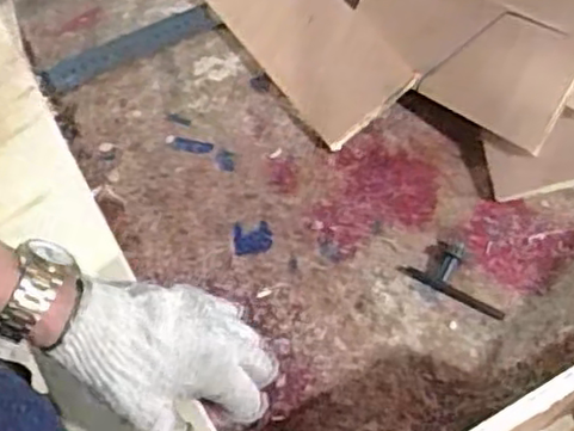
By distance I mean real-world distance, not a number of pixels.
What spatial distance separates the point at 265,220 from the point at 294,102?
0.11 m

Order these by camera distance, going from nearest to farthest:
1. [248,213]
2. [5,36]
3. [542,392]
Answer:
[542,392] → [248,213] → [5,36]

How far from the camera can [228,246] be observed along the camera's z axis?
602mm

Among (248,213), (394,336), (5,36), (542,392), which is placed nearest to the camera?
(542,392)

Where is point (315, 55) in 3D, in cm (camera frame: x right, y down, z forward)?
(2.3, -13.0, 65.8)

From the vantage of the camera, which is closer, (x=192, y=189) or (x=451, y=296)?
(x=451, y=296)

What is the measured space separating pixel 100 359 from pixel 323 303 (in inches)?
6.85

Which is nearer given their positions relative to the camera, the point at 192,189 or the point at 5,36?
the point at 192,189

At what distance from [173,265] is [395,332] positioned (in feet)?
0.56

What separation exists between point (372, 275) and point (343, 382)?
8.1 cm

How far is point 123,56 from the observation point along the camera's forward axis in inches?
27.36

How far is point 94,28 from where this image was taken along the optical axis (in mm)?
715

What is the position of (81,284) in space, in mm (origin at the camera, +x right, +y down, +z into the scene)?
(-119, 40, 473)

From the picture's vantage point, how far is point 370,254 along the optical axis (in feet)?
1.93

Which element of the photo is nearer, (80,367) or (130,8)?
(80,367)

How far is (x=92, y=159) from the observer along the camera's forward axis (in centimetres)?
64.7

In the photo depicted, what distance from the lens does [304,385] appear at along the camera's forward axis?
547 mm

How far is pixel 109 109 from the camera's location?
0.67 meters

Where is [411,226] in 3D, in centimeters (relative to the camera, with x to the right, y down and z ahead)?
(9.2, 0.8, 59.6)

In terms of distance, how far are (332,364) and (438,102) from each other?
218mm

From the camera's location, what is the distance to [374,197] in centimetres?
61.0

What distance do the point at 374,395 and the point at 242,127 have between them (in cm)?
24.0

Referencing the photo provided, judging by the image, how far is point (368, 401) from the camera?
0.54 meters
